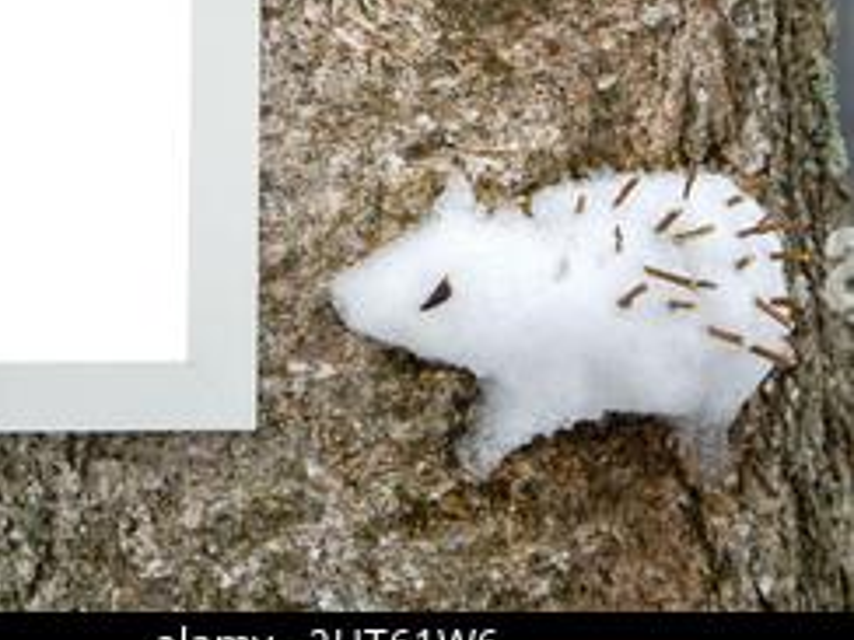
the snow hedgehog sculpture at pixel (x=586, y=306) z-depth:
1.21 m
the surface at (x=719, y=57) camera distance:
1.25 m
depth to the surface at (x=337, y=85):
1.21 m
